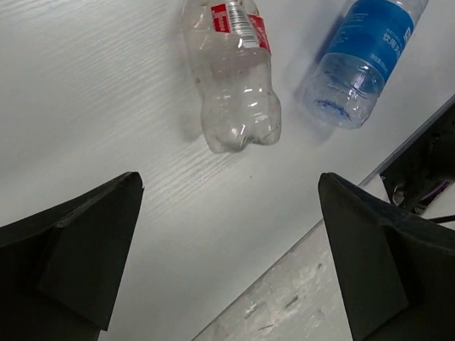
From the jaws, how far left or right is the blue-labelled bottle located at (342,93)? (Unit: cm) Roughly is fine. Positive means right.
9
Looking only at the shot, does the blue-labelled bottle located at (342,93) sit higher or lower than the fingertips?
higher
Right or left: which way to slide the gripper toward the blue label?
right
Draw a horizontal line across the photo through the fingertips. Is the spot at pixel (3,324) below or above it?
below
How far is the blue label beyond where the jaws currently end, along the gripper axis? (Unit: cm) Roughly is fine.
17
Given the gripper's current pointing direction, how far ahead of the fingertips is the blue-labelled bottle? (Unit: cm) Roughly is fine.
13
